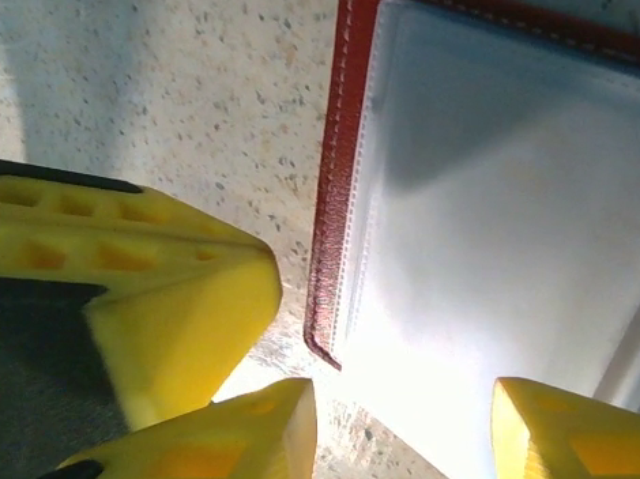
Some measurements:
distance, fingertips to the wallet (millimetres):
45
